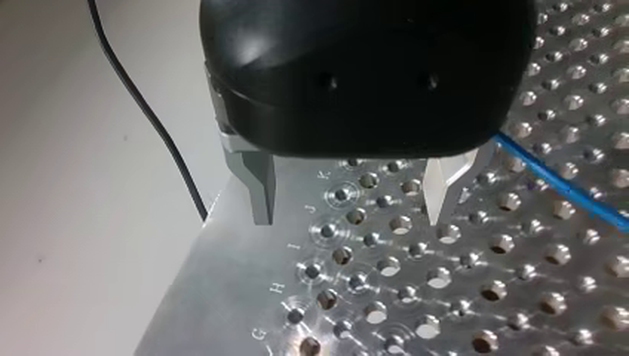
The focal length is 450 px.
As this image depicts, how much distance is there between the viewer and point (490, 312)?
0.17 m

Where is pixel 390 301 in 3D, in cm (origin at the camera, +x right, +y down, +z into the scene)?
(2.8, 4.3, 17.8)

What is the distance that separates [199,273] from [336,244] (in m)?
0.06

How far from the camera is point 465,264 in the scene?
17.9cm

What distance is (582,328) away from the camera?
6.22 inches

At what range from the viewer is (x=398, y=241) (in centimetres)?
19.1

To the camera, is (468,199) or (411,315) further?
(468,199)

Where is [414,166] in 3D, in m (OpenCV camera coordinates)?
(0.044, -0.012, 0.209)

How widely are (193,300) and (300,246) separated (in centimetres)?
5.2

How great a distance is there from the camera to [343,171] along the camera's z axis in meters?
0.22

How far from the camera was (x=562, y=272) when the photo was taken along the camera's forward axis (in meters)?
0.17

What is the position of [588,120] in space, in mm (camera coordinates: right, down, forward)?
(121, -32, 204)

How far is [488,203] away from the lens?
191 mm

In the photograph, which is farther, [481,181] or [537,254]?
[481,181]

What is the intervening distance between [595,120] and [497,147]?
0.04m

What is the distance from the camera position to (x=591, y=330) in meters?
0.16

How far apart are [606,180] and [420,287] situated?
0.09 meters

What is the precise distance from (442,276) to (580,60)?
134 mm

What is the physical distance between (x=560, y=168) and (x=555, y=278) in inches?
1.99

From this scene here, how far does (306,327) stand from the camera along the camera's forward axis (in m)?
0.18
